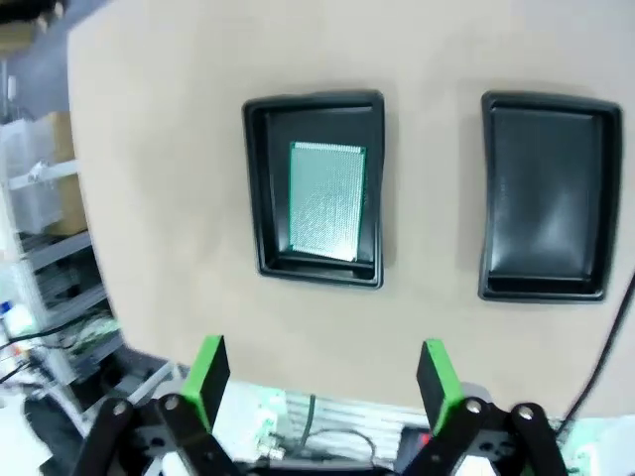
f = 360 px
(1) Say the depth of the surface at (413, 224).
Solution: Depth: 13.5 inches.
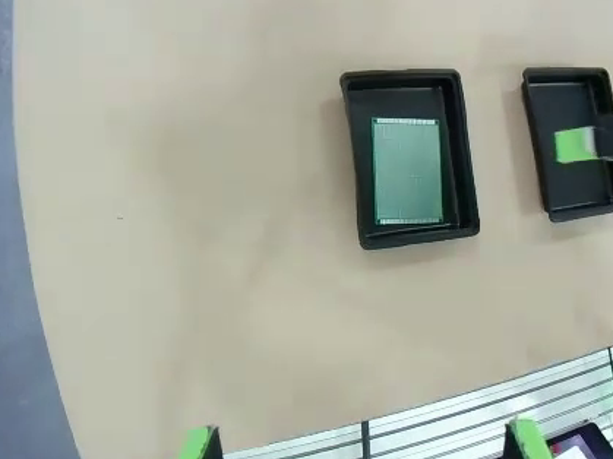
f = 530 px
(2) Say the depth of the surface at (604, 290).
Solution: Depth: 24.2 inches.
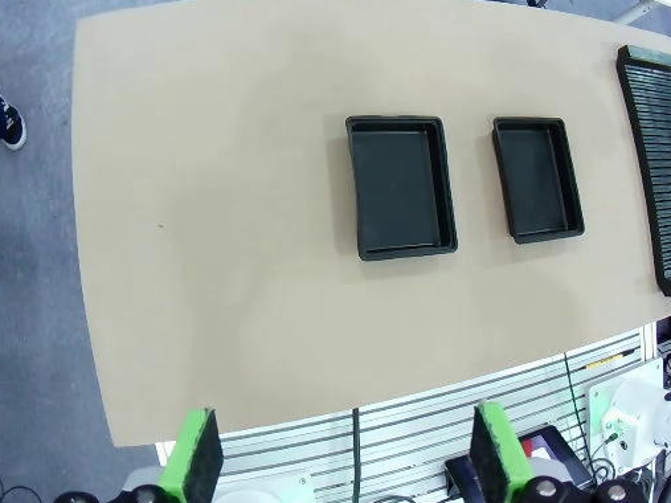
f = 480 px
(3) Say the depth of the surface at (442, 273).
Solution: Depth: 25.7 inches.
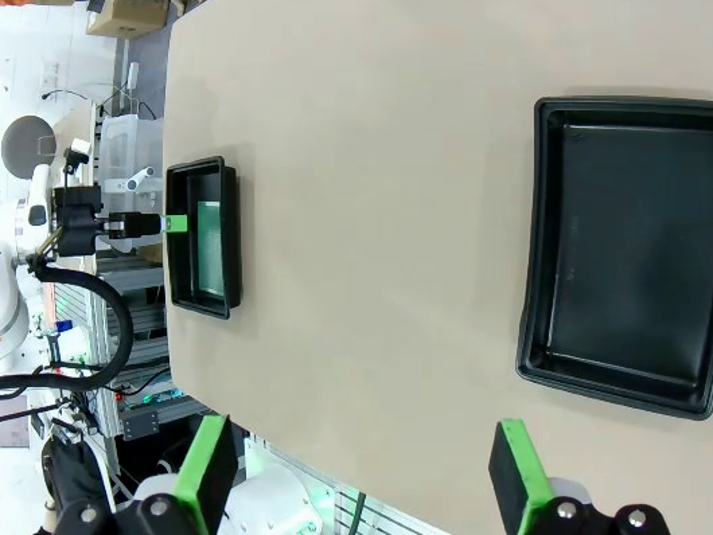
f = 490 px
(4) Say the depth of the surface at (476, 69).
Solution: Depth: 13.7 inches.
